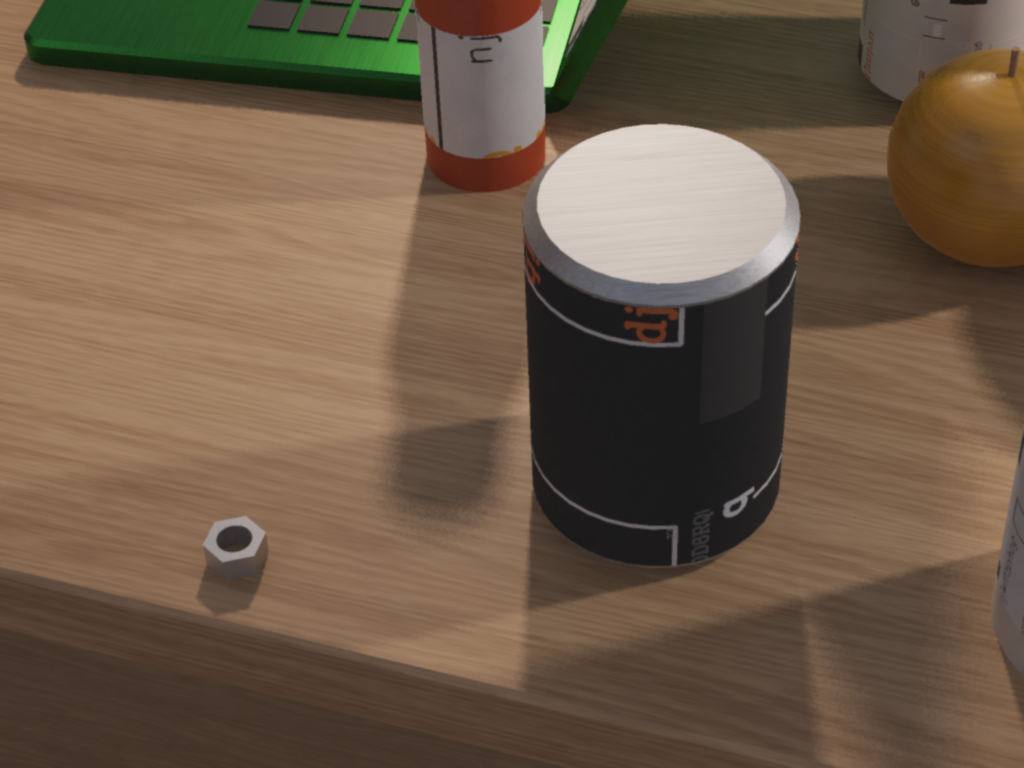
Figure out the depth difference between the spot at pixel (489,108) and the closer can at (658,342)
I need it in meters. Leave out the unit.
0.167
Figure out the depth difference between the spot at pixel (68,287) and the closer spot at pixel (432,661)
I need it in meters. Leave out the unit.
0.118
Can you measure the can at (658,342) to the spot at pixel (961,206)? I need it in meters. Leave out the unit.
0.163
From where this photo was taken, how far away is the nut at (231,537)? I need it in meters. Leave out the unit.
0.648
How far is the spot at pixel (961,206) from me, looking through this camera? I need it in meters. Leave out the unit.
0.690
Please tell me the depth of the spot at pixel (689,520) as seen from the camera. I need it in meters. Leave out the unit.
0.621
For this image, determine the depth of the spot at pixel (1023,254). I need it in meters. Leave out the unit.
0.701
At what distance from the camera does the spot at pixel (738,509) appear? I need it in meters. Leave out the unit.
0.627
